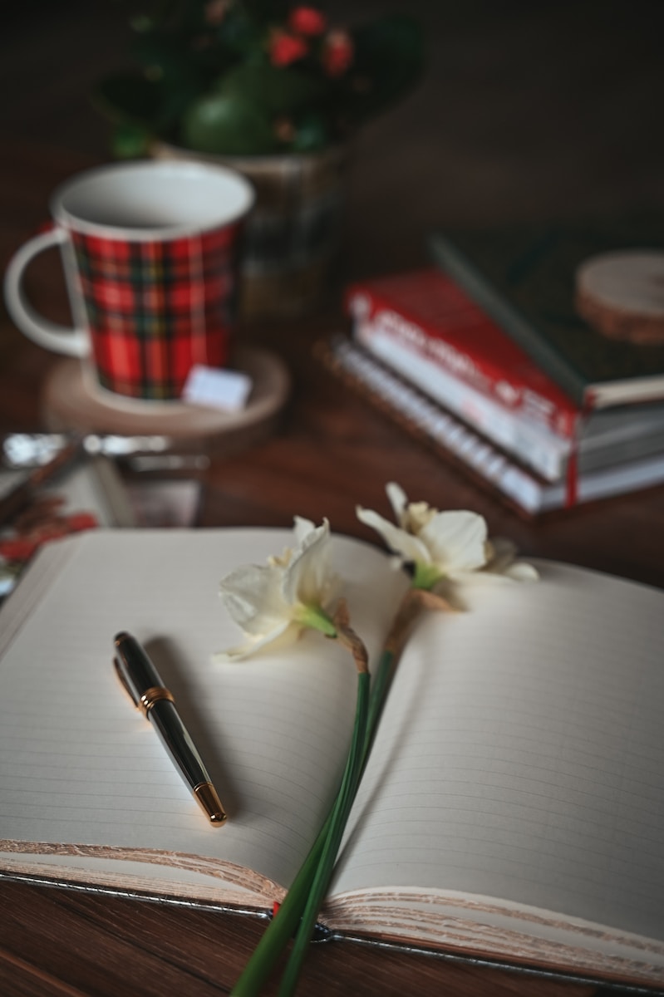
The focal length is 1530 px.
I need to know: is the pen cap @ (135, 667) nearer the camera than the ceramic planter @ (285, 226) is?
Yes.
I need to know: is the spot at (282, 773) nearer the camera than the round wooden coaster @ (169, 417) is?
Yes.
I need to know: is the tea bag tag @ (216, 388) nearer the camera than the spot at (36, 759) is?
No.
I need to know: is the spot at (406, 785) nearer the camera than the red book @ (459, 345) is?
Yes.
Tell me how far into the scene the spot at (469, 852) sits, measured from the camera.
Approx. 22.0 inches.
